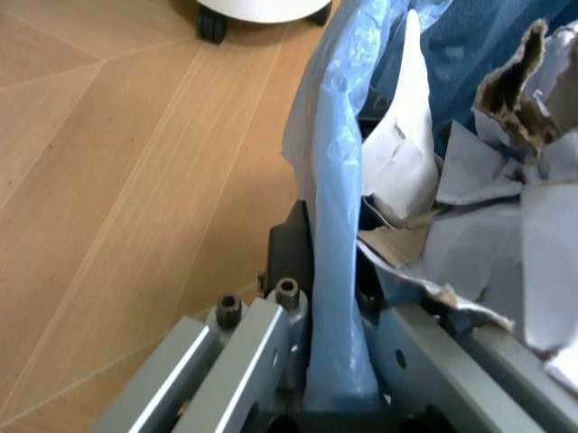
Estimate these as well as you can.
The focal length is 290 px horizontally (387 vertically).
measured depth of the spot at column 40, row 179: 44.1 cm
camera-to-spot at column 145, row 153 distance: 47.8 cm
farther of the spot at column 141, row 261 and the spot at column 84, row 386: the spot at column 141, row 261
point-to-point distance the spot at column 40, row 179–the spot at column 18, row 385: 22.1 cm
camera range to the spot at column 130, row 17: 57.5 cm
